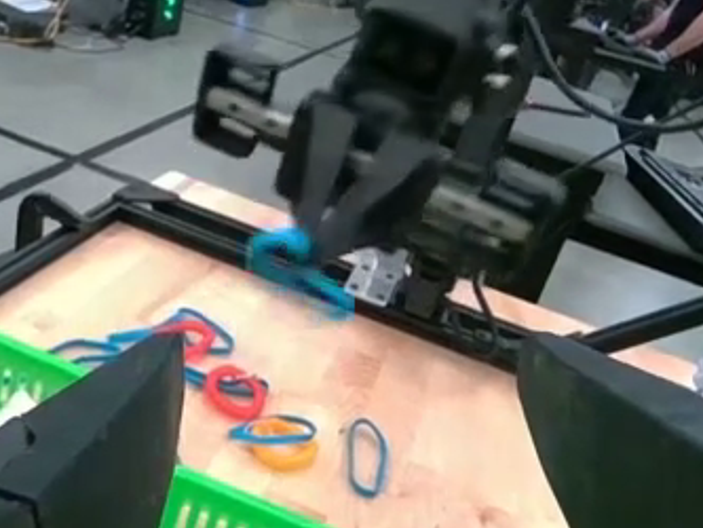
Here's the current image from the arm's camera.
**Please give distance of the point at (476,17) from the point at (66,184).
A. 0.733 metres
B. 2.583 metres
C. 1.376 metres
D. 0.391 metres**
B

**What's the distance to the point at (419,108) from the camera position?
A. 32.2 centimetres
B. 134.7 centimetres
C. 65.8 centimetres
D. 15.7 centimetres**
A

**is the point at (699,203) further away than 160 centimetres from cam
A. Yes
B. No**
B

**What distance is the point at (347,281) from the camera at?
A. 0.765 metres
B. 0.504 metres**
A

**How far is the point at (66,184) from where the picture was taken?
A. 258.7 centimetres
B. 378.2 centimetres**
A

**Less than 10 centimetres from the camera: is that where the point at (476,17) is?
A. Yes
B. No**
B

